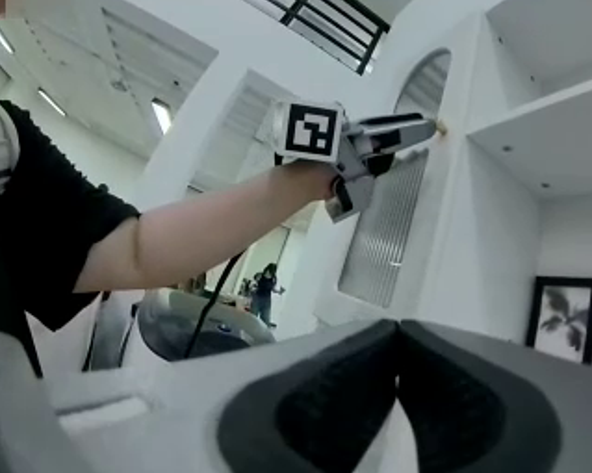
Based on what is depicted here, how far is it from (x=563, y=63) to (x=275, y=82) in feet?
5.506

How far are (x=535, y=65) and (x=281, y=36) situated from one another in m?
1.797

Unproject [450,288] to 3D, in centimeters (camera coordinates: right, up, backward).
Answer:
(17.8, -6.9, -30.3)

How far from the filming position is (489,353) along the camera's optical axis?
7.2 centimetres

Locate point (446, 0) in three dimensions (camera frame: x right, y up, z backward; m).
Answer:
(0.785, 1.386, -1.111)

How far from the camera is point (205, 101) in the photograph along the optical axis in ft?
5.295

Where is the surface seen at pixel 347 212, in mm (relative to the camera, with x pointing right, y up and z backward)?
(65, 30, -356)

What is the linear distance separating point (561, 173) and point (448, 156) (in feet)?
0.627

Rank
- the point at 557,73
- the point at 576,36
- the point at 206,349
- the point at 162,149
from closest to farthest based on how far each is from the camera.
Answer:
the point at 576,36 → the point at 557,73 → the point at 206,349 → the point at 162,149

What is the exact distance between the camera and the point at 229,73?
64.46 inches

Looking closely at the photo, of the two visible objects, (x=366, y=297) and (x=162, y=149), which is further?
(x=162, y=149)

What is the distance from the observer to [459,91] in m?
0.337

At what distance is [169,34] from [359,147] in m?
2.094

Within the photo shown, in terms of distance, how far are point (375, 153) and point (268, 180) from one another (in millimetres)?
135

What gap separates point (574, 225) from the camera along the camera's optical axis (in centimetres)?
30.3

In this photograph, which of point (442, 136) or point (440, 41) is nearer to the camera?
point (442, 136)

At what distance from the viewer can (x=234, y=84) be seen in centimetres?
165.0

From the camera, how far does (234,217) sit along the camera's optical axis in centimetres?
35.0

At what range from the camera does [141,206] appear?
155.4cm

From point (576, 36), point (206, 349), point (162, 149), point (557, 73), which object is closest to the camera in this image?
point (576, 36)

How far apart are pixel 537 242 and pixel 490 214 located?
145 mm

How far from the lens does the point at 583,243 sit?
0.931 feet
